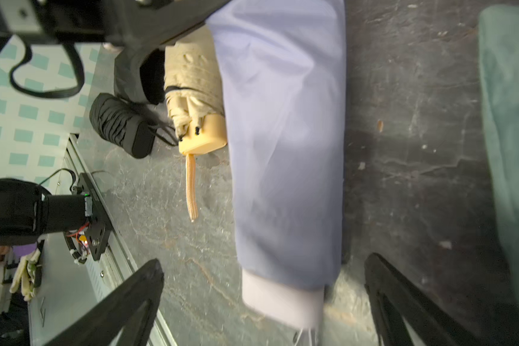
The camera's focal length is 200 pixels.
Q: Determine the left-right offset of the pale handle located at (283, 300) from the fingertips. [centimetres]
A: right: 1.3
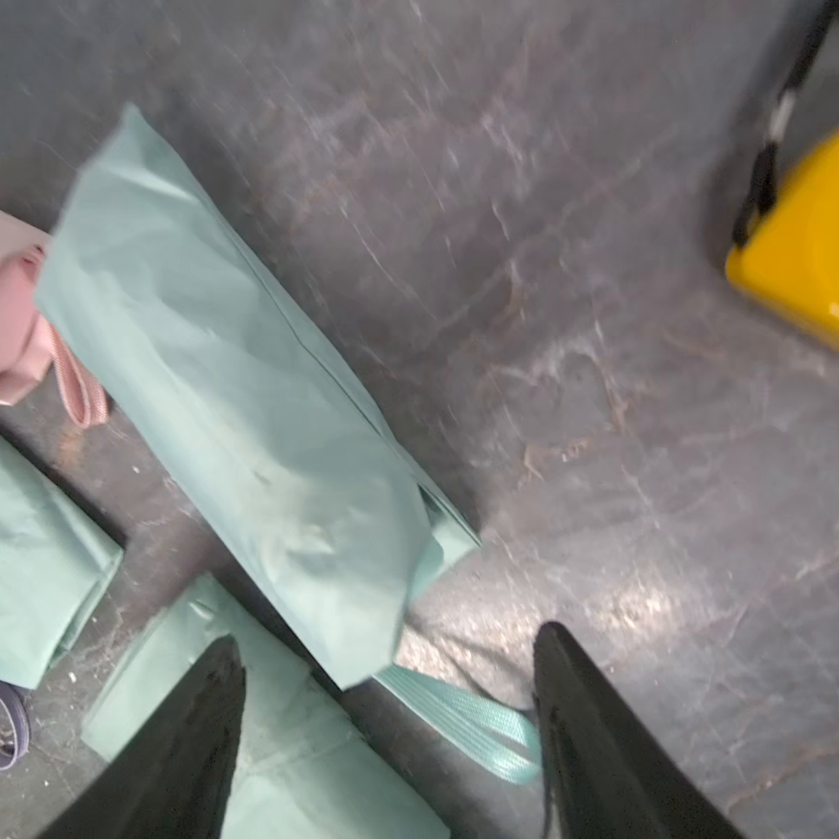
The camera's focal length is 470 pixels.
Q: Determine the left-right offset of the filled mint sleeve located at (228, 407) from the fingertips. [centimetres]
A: left: 4.5
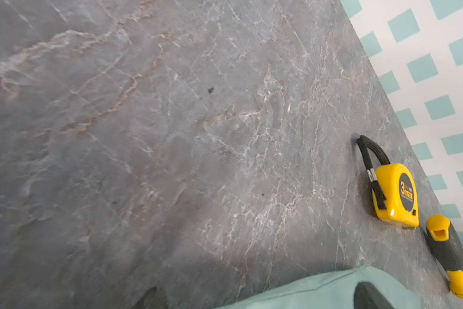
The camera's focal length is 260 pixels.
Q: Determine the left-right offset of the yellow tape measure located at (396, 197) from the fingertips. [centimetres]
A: right: 12.7
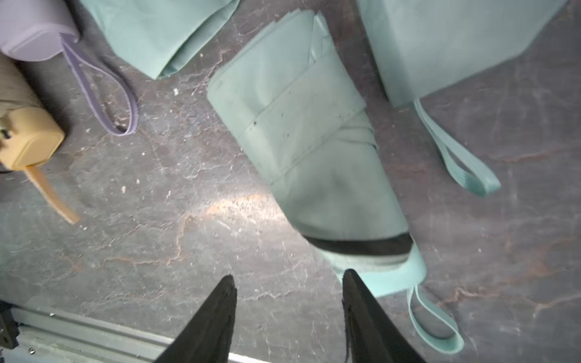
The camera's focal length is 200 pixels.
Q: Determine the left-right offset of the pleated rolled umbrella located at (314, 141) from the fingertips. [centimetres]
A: right: 1.4
